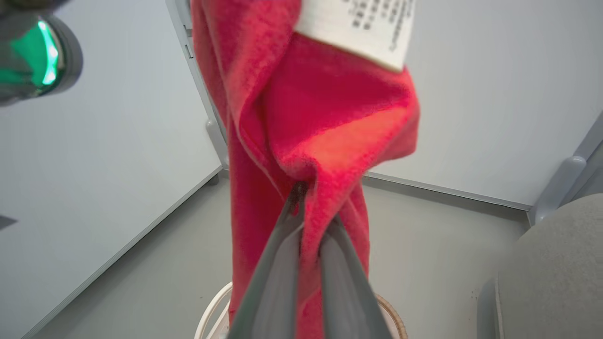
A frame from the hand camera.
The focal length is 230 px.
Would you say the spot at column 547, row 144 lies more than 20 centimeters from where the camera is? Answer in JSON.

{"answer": true}

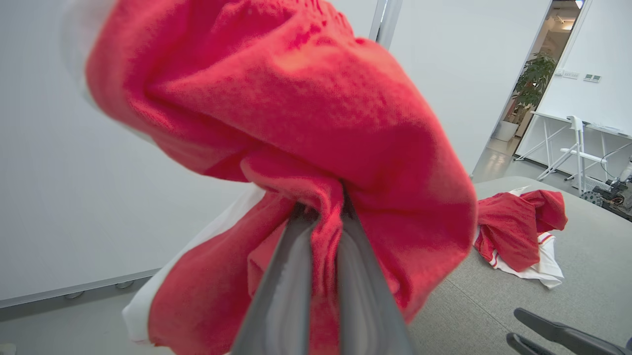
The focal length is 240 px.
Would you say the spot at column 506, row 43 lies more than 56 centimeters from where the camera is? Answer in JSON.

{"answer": true}

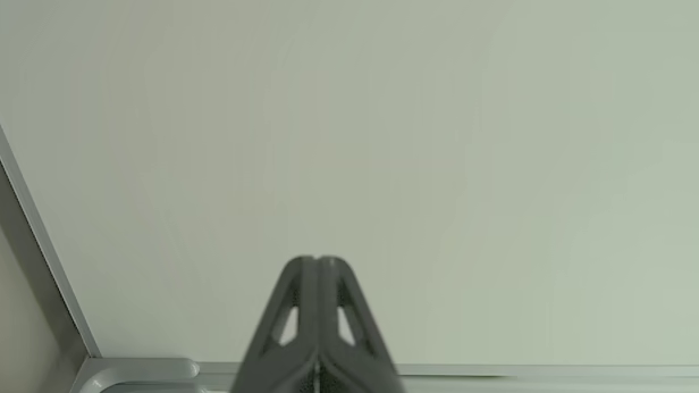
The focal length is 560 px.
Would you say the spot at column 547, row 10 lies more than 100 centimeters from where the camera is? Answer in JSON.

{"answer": false}

